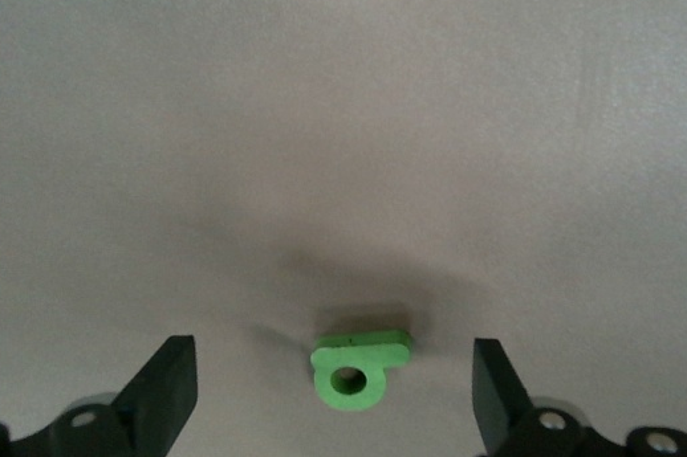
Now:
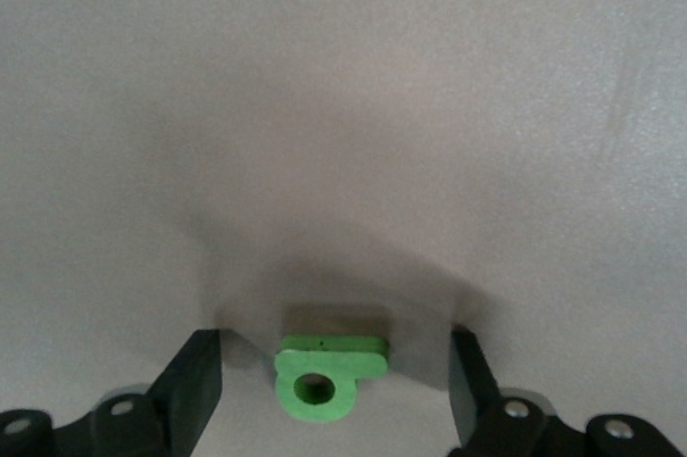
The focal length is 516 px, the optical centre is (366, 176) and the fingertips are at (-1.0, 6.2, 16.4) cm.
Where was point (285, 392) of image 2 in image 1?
[323, 386]
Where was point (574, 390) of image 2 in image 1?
[579, 359]
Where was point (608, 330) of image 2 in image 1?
[601, 303]
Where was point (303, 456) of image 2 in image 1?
[346, 442]
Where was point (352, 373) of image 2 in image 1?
[380, 363]
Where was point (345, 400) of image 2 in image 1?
[376, 388]
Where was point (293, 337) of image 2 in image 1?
[325, 336]
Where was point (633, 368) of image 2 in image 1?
[629, 335]
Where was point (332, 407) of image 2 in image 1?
[365, 395]
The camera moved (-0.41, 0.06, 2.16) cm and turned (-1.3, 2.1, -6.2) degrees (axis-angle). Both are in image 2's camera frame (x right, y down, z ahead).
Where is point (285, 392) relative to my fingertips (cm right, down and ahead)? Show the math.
In image 1: (323, 386)
Lens distortion: small
With the camera's turn undone = (323, 386) rotated by (1.3, -2.1, 6.2) degrees = (283, 367)
Shift in y = 367 - 392 = -25 px
Pixels from centre = 367 - 176 = 191 px
Depth = (focal length · move down - pixels from centre · move ahead) / shift = (516 · 0.06 - 191 · 2.16) / (-25) = (30.96 - 412.56) / (-25) = -381.6 / (-25) = 15.3 cm
Right of the camera = (x - centre x) · depth / focal length = (285 - 366) · 15.3 / 516 = -2.4 cm
Down from the camera = (y - centre y) · depth / focal length = (392 - 176) · 15.3 / 516 = 6.4 cm
From the fingertips = (right, down, depth) - fingertips = (-2.4, 6.4, 15.3) - (-1.0, 6.2, 16.4) = (-1.4, 0.2, -1.1) cm
Would the fingertips close on that exact spot? yes
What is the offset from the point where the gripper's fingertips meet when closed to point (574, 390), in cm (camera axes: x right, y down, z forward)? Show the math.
In image 1: (579, 359)
Lens distortion: small
With the camera's turn undone = (579, 359) rotated by (1.3, -2.1, 6.2) degrees = (536, 364)
Shift in x = 536 - 574 = -38 px
Pixels from centre = 536 - 366 = 170 px
Depth = (focal length · move right - pixels from centre · move ahead) / shift = (516 · (-0.41) - 170 · 2.16) / (-38) = (-211.56 - 367.2) / (-38) = -578.76 / (-38) = 15.2 cm
Right of the camera = (x - centre x) · depth / focal length = (574 - 366) · 15.2 / 516 = 6.1 cm
Down from the camera = (y - centre y) · depth / focal length = (390 - 176) · 15.2 / 516 = 6.3 cm
From the fingertips = (right, down, depth) - fingertips = (6.1, 6.3, 15.2) - (-1.0, 6.2, 16.4) = (7.1, 0.1, -1.2) cm
Would the fingertips close on that exact spot? no
